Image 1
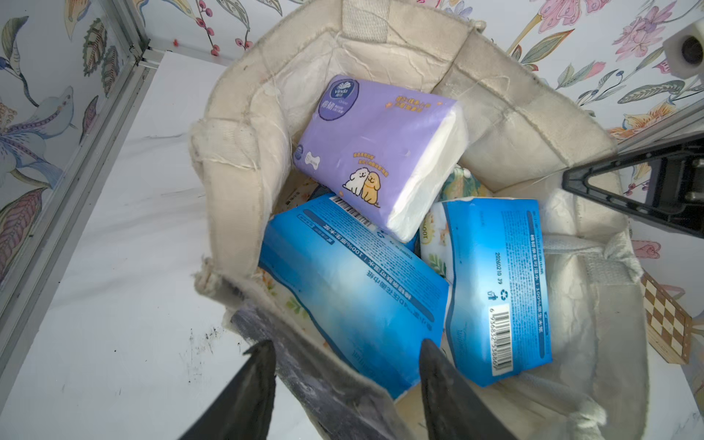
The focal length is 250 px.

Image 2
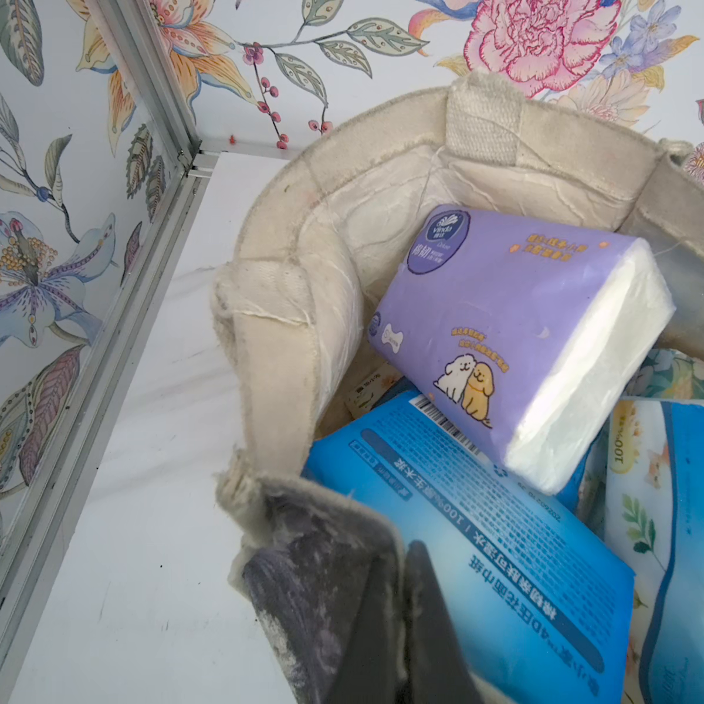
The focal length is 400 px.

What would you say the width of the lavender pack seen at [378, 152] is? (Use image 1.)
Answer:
around 11.9 cm
